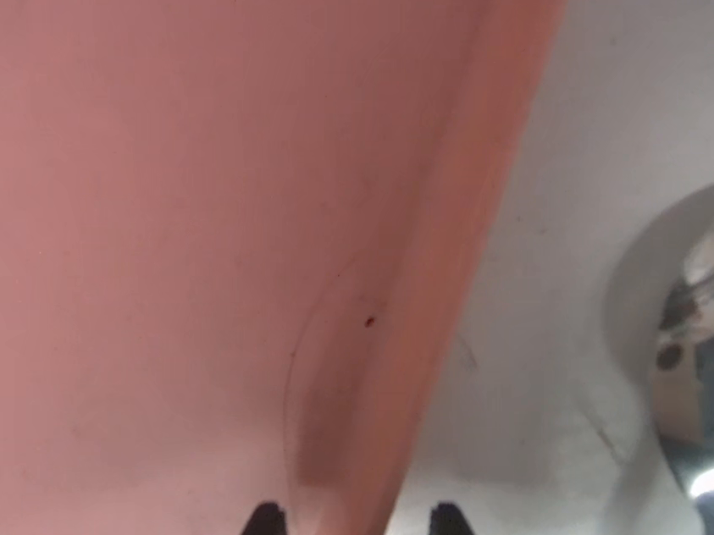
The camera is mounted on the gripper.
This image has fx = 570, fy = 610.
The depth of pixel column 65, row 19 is 9.5 centimeters.
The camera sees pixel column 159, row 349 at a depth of 10.9 centimeters.
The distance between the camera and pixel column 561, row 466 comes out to 11.0 centimeters.
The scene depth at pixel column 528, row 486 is 11.2 centimeters.
